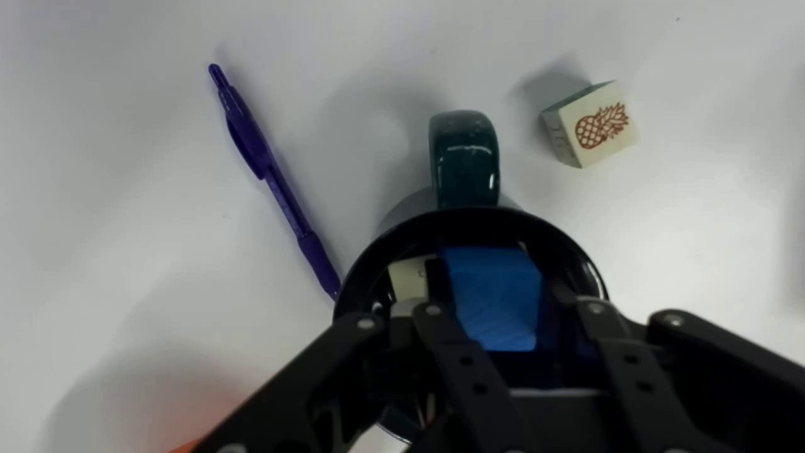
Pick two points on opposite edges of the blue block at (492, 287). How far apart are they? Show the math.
Physical span ≈ 3.6 cm
Endpoints: (492, 248), (492, 351)
Span in pixels = 351 - 248 = 103 px
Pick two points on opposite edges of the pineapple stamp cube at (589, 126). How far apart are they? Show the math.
Physical span ≈ 3.3 cm
Endpoints: (574, 93), (604, 157)
Span in pixels = √((604 - 574)² + (157 - 93)²) = 71 px
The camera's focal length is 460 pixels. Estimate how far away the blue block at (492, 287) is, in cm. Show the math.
Depth = focal length × physical span / span in pixels = 460 × 3.6 / 103 = 16.1 cm
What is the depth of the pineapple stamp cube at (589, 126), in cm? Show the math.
Depth = focal length × physical span / span in pixels = 460 × 3.3 / 71 = 21.4 cm
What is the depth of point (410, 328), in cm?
12.6
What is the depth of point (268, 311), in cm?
27.4
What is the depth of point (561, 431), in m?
0.086
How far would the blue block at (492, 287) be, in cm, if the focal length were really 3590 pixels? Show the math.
Depth = focal length × physical span / span in pixels = 3590 × 3.6 / 103 = 125.5 cm
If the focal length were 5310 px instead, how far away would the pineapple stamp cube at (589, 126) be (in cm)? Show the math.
Depth = focal length × physical span / span in pixels = 5310 × 3.3 / 71 = 246.8 cm
